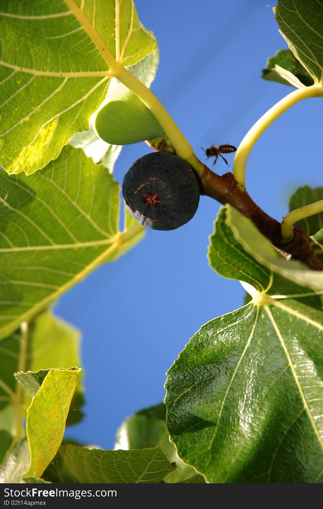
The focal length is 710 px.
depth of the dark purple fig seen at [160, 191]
13.4 inches

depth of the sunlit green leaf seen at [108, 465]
14.7 inches

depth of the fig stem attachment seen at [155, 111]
13.5 inches

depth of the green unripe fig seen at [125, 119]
13.6 inches

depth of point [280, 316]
14.0 inches

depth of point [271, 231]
14.3 inches

